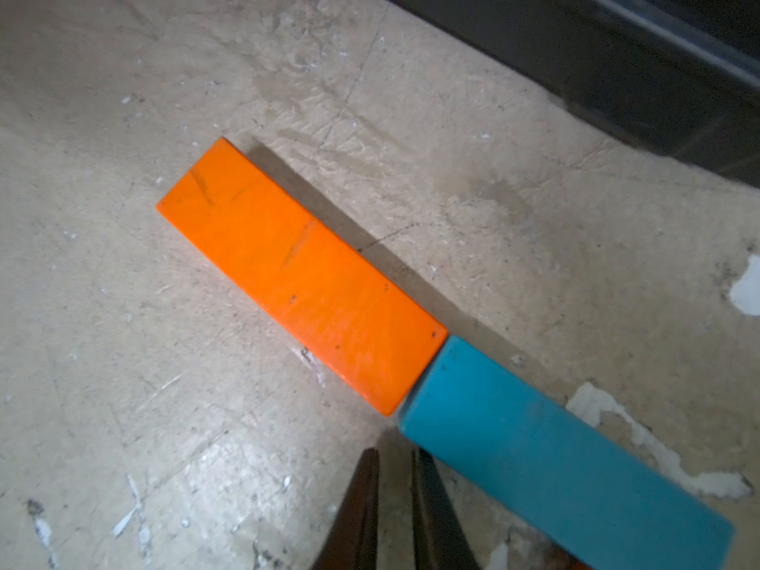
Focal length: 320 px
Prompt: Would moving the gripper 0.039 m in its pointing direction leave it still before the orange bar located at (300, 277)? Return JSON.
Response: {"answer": false}

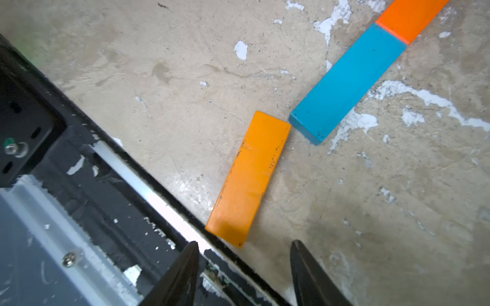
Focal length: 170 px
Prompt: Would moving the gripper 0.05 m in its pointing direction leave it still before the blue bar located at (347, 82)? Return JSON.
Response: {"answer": true}

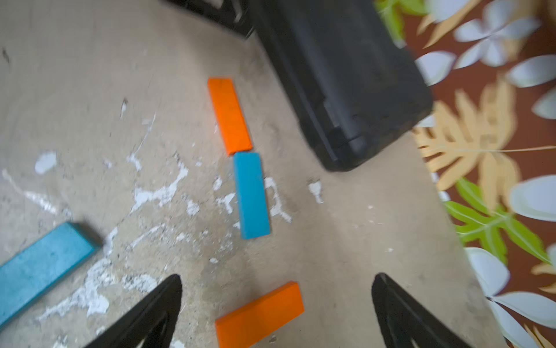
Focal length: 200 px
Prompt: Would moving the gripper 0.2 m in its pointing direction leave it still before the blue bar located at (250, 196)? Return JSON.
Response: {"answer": false}

